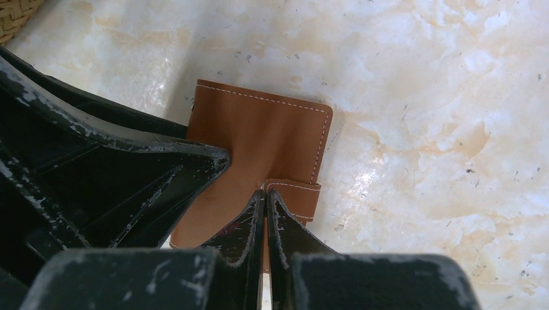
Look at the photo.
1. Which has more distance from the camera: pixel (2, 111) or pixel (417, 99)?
I'd go with pixel (417, 99).
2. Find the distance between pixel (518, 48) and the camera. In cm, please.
Roughly 15.1 cm.
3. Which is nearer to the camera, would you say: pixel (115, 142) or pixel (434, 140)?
That would be pixel (115, 142).
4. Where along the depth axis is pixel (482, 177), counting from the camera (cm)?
Maybe 16.3 cm.
